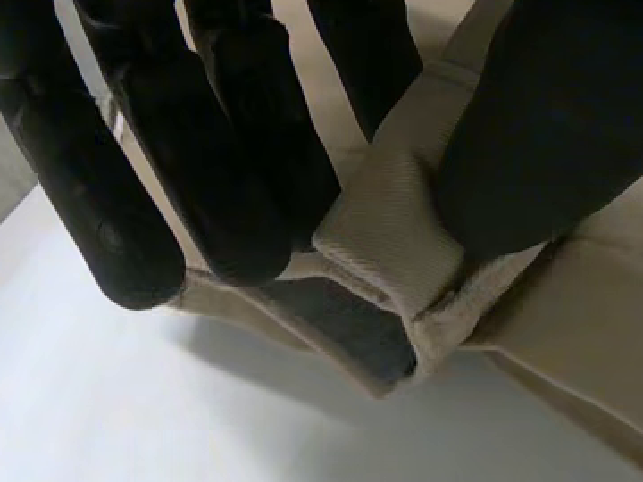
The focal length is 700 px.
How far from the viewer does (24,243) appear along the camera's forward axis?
23.26 inches

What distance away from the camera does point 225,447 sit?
33.4 centimetres

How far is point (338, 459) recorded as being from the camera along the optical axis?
299 millimetres

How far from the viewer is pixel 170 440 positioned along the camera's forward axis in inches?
13.97

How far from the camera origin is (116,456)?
36.6 centimetres

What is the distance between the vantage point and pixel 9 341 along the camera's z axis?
1.612 ft

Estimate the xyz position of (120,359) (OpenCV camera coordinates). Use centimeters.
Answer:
(-12.0, 7.1, 41.5)

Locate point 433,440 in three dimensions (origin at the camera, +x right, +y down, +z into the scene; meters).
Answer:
(0.046, 0.082, 0.283)

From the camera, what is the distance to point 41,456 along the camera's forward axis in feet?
1.300

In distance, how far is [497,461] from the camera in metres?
0.265

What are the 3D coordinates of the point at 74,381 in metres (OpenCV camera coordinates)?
(-0.152, 0.086, 0.424)

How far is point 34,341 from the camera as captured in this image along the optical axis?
47.3 centimetres
